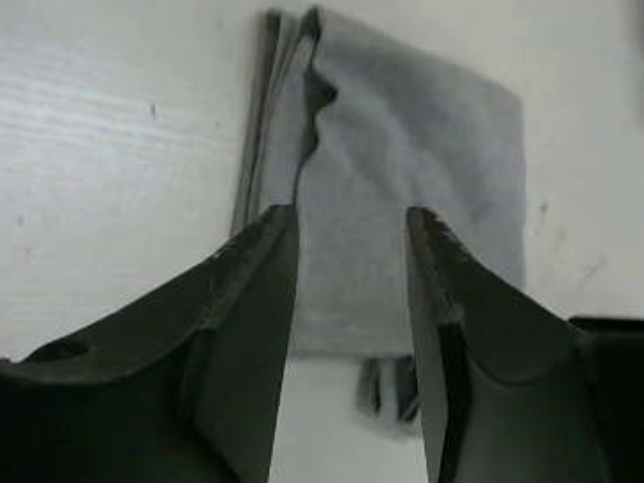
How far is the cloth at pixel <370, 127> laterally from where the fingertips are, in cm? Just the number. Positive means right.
0.5
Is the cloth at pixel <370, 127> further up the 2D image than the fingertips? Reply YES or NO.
YES
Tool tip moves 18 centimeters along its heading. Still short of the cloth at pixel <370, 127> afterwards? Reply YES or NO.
NO
